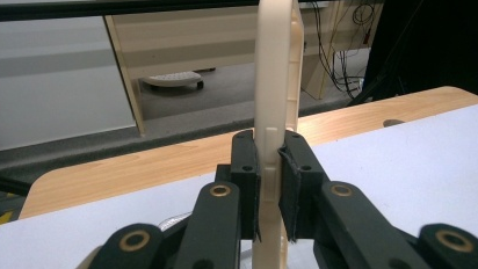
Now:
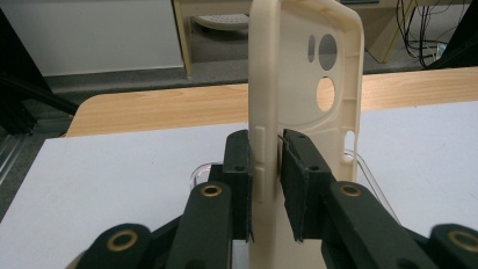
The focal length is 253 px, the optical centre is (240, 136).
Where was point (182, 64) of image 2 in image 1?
[134, 123]
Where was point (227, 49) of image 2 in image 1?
[178, 103]
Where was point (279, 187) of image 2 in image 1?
hidden
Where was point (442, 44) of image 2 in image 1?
[362, 78]
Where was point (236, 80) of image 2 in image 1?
[190, 132]
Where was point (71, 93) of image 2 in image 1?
[9, 169]
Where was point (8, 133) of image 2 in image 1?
out of view
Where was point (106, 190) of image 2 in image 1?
[70, 265]
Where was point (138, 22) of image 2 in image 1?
[85, 89]
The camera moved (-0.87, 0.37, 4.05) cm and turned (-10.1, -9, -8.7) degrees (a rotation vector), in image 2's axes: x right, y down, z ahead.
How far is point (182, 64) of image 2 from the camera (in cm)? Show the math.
In image 1: (134, 123)
Lens distortion: small
Corrected for the turn = (134, 123) rotated by (10.1, 9, 8.7) degrees = (182, 67)
Shift in y = 67 - 64 = 3 px, too small to triangulate
Depth ≈ 134.2 cm
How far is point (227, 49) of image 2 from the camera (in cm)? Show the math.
In image 1: (178, 103)
Lens distortion: small
Corrected for the turn = (178, 103) rotated by (10.1, 9, 8.7) degrees = (226, 51)
Shift in y = 51 - 49 = 2 px, too small to triangulate
Depth ≈ 161.4 cm
